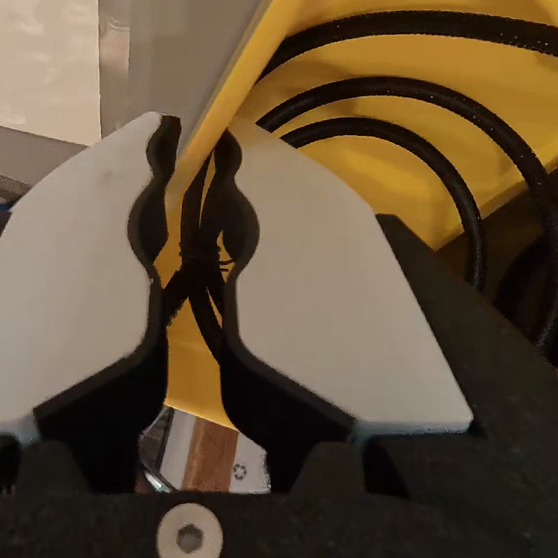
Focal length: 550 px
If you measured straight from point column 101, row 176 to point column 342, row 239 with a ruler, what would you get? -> 1.8 in
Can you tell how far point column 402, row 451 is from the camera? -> 2.7 in
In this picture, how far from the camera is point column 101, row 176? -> 3.8 in
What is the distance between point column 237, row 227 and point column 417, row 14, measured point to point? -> 4.3 in
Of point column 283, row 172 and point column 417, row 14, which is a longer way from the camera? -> Point column 417, row 14
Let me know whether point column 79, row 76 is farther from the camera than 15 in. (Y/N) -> N
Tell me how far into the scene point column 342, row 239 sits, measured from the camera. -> 3.6 in
